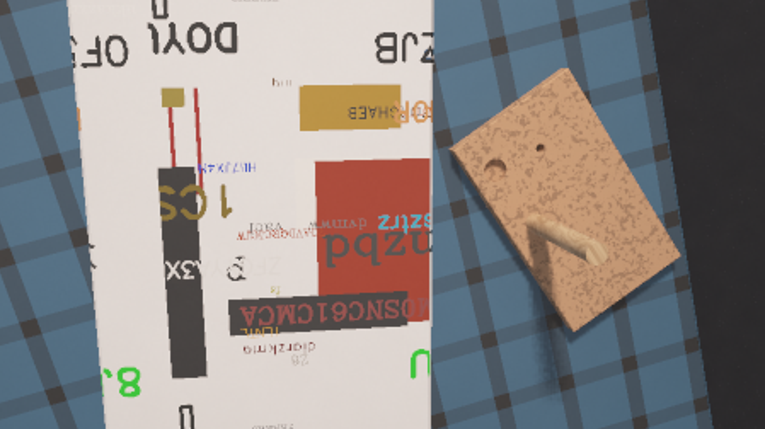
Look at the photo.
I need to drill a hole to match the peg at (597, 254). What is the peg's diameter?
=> about 9 mm
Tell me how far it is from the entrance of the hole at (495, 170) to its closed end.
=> about 4 mm
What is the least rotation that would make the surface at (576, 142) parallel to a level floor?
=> about 0 deg
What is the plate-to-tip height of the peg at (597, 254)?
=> about 64 mm
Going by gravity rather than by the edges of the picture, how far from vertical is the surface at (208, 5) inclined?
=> about 90 deg
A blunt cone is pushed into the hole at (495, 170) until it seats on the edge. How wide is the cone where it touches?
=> about 11 mm
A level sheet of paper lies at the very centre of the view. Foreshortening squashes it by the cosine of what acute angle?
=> about 14 deg
